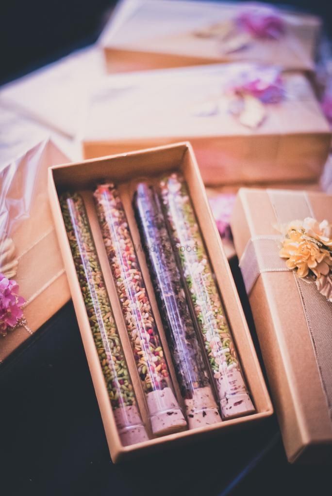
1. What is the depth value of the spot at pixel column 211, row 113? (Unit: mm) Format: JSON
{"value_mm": 395}
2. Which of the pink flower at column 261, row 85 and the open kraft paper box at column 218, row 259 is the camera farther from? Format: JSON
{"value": "pink flower"}
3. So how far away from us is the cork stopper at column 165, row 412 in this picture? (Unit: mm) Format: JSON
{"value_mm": 303}
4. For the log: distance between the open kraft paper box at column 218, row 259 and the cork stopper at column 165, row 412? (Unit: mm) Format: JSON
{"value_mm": 88}
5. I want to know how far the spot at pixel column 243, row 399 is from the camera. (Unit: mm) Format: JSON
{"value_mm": 308}
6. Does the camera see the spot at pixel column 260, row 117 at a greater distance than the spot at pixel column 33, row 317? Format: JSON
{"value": true}
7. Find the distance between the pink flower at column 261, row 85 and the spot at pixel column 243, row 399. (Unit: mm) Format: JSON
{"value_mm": 216}
